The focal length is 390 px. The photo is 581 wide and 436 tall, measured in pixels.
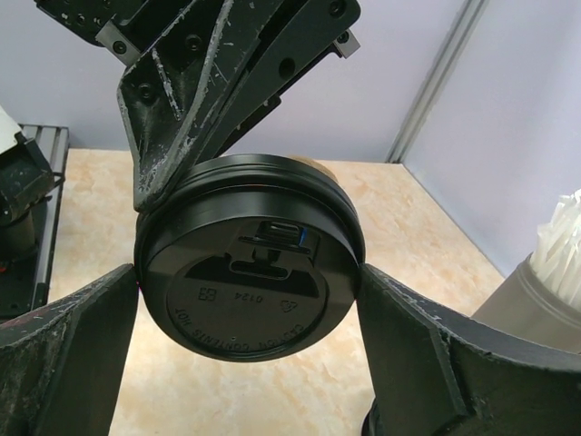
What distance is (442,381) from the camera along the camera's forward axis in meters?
0.09

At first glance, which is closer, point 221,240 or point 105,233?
point 221,240

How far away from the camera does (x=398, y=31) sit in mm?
771

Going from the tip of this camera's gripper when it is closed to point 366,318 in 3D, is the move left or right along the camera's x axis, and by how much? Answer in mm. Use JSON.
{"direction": "right", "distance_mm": 43}

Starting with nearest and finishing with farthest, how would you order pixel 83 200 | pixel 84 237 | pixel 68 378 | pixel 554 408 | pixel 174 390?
pixel 554 408
pixel 68 378
pixel 174 390
pixel 84 237
pixel 83 200

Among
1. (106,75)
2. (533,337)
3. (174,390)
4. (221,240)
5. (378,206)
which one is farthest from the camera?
(378,206)

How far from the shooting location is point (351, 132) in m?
0.90

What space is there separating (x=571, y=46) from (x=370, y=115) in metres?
0.36

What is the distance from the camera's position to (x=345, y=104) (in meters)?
0.84

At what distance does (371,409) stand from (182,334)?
308mm

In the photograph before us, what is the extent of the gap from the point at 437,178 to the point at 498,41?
10.92 inches

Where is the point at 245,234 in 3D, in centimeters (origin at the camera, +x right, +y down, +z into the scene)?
(-1.4, 0.5, 11.7)

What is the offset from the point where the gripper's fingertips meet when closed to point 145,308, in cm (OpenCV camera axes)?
(-15.5, 8.5, 30.3)

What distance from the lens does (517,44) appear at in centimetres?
71.0

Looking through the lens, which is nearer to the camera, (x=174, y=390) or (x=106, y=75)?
(x=174, y=390)

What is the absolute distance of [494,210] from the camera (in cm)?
75.1

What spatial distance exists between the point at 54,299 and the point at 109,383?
0.39 metres

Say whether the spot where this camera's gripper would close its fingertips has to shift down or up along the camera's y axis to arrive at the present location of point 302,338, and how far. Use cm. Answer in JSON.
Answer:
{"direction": "down", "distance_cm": 2.5}

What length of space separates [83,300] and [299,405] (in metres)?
0.37

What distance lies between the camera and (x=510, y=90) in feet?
2.37

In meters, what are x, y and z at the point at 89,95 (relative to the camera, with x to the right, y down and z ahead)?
(-0.351, -0.214, 0.657)

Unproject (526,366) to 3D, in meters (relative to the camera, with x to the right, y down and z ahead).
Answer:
(0.037, 0.023, 0.064)

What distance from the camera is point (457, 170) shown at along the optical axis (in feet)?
2.71

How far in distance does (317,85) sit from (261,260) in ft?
2.38

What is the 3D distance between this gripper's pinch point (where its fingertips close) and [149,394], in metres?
0.31

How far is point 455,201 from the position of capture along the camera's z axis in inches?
32.77
